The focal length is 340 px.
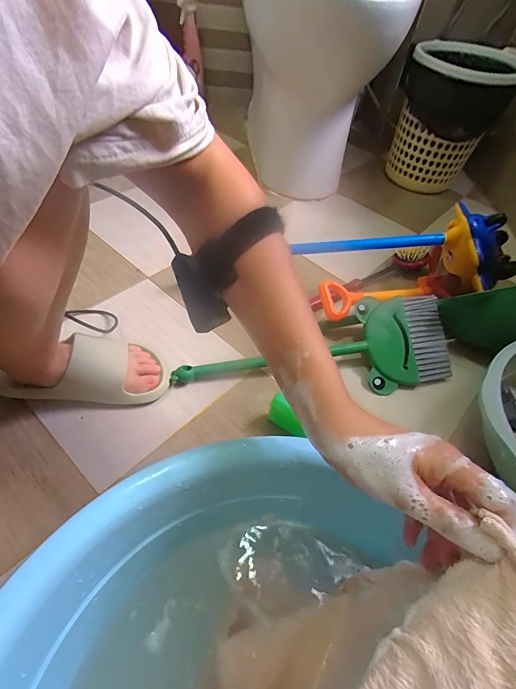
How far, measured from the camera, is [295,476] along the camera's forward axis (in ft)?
1.032

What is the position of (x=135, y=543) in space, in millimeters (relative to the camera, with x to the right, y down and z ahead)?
(-108, 176, 288)

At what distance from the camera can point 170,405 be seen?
511mm

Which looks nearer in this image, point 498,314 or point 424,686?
point 424,686

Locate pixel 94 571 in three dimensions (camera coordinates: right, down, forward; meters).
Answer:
(-0.132, 0.185, 0.262)

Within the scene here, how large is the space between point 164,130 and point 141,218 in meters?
0.600

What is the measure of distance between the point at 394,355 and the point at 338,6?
0.568 m

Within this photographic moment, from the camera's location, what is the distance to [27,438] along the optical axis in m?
0.462

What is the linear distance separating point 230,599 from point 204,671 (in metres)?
0.057

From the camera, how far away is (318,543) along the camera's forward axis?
34.4 cm

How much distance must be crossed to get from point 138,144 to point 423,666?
31.5 centimetres

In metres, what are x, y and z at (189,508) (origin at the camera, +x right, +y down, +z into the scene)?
(-0.064, 0.154, 0.306)

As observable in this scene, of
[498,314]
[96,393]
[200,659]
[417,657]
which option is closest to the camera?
[417,657]

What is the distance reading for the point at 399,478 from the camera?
0.202 meters

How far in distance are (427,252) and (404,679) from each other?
0.748 meters

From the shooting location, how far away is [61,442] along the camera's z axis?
46.4 cm

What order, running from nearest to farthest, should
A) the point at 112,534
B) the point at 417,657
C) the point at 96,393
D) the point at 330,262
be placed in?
the point at 417,657 → the point at 112,534 → the point at 96,393 → the point at 330,262

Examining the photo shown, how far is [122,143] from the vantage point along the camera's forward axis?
19.1cm

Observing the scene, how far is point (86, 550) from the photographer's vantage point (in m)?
0.252

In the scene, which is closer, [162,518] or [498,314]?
[162,518]

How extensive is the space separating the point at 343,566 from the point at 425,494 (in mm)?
193

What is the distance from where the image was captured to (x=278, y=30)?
0.697 meters

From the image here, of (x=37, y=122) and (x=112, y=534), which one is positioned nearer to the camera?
(x=37, y=122)
